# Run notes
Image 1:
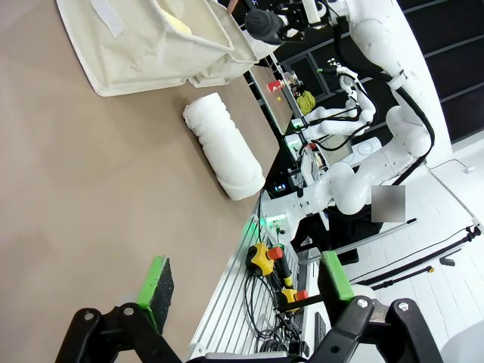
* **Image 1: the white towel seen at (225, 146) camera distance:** 19.5 in.
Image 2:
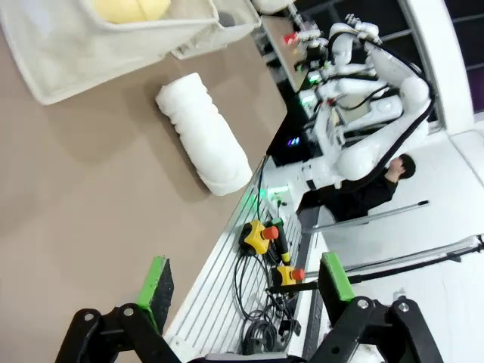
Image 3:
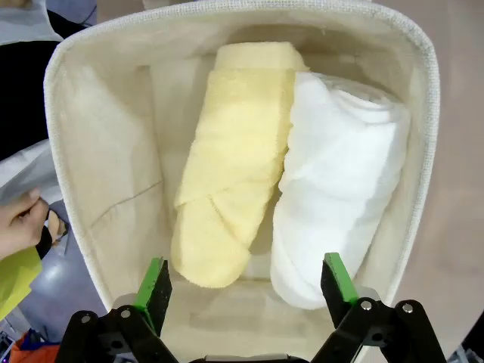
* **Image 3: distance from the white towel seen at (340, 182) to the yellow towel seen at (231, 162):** 3.1 in.
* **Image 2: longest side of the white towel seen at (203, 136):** 8.0 in.
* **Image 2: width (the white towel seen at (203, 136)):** 3.2 in.
